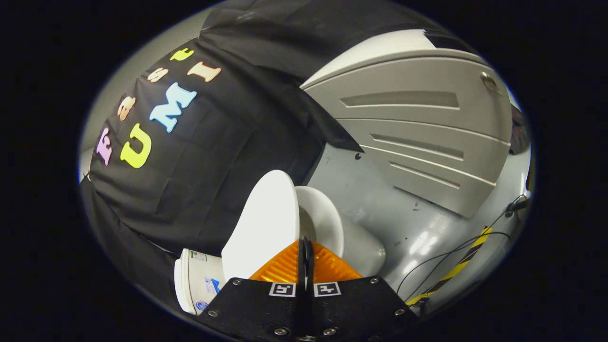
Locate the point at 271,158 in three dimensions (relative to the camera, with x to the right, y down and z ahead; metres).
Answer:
(-0.251, -0.142, 1.024)

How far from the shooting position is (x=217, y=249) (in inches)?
35.26

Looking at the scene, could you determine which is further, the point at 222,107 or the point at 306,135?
the point at 306,135

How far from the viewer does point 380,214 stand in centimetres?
60.7

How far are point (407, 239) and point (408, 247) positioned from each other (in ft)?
0.124

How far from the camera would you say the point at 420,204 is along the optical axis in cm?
49.8

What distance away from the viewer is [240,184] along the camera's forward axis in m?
0.952

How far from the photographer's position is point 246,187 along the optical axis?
97.6 centimetres

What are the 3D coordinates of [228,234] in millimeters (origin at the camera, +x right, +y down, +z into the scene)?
(-579, 473, 937)

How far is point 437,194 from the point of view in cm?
32.7

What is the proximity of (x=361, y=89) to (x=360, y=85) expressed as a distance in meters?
0.011

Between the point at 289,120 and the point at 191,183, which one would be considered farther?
the point at 289,120

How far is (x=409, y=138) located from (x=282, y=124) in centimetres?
93.1

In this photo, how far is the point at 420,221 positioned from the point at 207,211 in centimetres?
117.9

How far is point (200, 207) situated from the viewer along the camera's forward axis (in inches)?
32.99

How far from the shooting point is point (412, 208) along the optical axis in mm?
517

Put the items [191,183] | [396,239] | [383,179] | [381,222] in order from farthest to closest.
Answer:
[191,183] > [383,179] > [381,222] > [396,239]

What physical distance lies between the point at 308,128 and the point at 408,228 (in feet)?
3.222

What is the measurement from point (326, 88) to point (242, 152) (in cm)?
82.7

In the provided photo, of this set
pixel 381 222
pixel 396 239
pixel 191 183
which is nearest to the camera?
pixel 396 239

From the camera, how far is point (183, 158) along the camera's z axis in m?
0.757

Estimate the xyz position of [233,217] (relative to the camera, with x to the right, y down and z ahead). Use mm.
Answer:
(-518, 317, 954)

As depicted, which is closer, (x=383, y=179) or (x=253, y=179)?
(x=383, y=179)
